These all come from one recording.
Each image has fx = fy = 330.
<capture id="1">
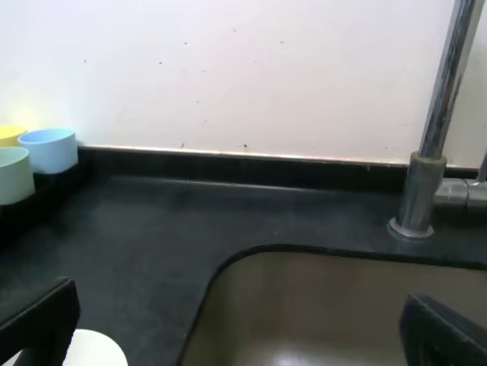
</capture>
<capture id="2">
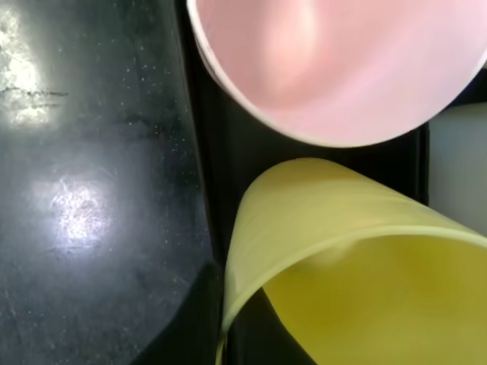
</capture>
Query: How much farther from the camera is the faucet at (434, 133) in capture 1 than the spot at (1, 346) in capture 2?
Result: 19.0 centimetres.
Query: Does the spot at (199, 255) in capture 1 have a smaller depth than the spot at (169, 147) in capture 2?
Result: Nope.
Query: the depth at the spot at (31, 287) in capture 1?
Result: 32.5 centimetres.
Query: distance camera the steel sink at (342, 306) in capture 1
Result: 30.4 centimetres.
